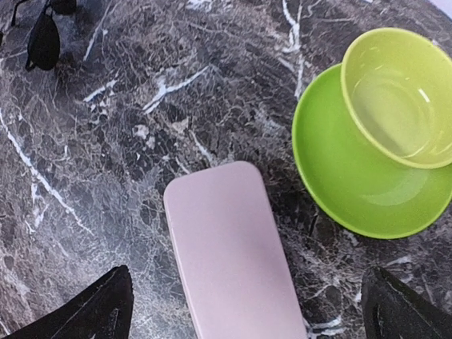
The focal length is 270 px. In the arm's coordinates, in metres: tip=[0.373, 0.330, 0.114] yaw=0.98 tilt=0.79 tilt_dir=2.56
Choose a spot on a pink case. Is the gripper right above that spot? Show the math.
Pink case: at (230, 253)
Where the gripper would land: (249, 269)
Gap right in the picture ~ -0.012 m
Gap up in the picture ~ 0.011 m
Picture right, in the arm's axes = (cos(yaw), sin(yaw)) = (cos(0.98), sin(0.98)) = (0.557, 0.830)
Picture up, in the arm's axes = (-sin(yaw), cos(yaw)) = (-0.830, 0.557)
Move = gap right * picture right + gap up * picture up = -0.012 * (0.557, 0.830) + 0.011 * (-0.830, 0.557) = (-0.016, -0.004) m
Target = tip + move = (0.373, 0.330) + (-0.016, -0.004) = (0.357, 0.326) m
Distance to move = sqrt((-0.016)**2 + (-0.004)**2) = 0.016 m
Lined up (within 0.02 m)? 0.016 < 0.02, so yes
